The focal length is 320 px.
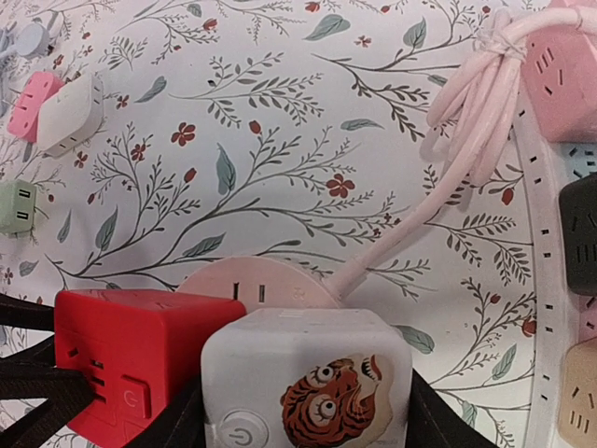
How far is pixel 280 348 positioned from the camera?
0.246ft

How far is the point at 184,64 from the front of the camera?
0.199 m

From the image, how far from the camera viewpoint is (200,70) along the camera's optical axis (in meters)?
0.196

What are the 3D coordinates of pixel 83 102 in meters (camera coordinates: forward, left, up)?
(0.189, 0.163, 0.090)

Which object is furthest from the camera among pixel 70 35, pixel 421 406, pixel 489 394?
pixel 70 35

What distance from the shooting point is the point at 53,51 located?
9.01 inches

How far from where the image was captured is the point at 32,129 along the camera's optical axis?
19.8cm

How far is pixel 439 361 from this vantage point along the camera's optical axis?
15.4cm

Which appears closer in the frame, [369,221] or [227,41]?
[369,221]

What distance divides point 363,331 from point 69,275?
0.216m

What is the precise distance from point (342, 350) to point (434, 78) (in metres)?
0.176

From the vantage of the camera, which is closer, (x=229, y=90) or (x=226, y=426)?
(x=226, y=426)

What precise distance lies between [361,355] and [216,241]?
0.124 m

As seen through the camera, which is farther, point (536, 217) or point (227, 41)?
point (227, 41)

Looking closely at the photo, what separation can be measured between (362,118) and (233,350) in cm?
14.9

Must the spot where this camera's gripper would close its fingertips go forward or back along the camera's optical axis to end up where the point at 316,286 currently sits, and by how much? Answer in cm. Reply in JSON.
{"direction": "forward", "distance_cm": 4.6}

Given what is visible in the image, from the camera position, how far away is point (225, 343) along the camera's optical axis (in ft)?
0.250

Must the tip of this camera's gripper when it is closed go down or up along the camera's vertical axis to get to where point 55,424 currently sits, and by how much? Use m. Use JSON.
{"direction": "down", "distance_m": 0.016}

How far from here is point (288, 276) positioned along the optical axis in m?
0.140

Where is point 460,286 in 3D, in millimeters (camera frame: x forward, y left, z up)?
(158, -89, -35)

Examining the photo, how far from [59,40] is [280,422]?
38.3cm

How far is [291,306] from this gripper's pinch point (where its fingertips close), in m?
0.048

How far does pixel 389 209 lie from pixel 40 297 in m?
0.265

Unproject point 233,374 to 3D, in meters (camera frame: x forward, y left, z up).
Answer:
(0.074, 0.017, -0.039)

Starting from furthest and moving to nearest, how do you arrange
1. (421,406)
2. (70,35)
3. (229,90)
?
(70,35), (229,90), (421,406)

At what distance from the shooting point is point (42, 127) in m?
0.193

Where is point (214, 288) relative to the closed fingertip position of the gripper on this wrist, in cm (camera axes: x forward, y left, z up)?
(5.1, 4.2, 2.1)
